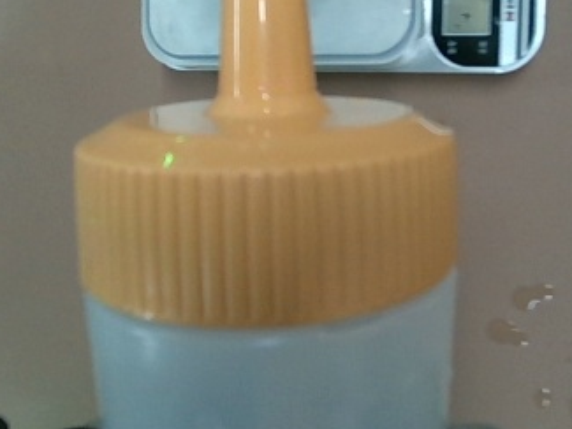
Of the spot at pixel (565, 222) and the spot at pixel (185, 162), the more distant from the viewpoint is the spot at pixel (565, 222).
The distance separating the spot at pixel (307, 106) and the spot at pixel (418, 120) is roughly 0.235 m.
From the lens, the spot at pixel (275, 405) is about 0.078 m away.
